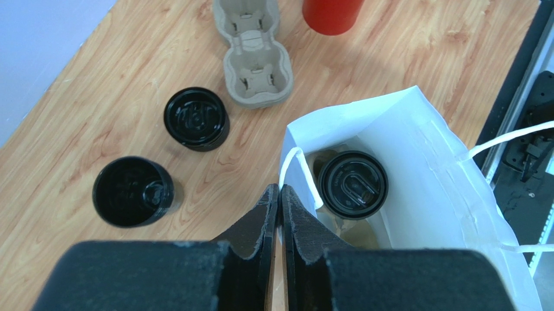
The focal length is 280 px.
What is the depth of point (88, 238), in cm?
44.9
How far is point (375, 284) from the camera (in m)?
0.030
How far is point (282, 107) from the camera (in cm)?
49.7
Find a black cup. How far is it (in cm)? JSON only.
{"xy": [135, 198], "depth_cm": 41.4}
